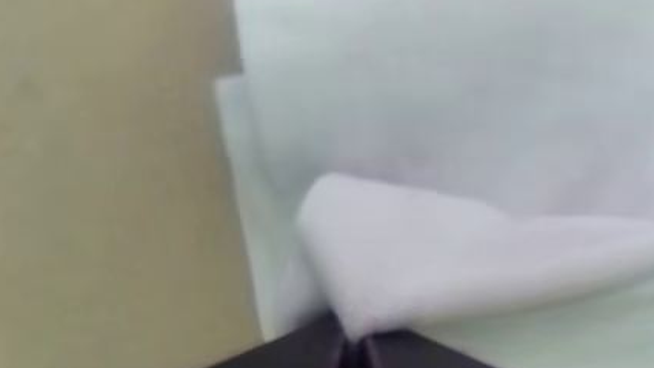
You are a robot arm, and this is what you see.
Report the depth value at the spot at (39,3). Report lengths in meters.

Around 0.133 m.

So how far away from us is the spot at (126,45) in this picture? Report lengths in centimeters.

That's 13.5 cm.

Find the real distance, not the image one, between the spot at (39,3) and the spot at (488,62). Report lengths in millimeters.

Roughly 128 mm.

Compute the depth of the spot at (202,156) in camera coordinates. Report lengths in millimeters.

Maybe 139 mm.

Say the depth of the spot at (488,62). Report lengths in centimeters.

The spot at (488,62) sits about 12.9 cm away.

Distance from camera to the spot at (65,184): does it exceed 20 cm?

No

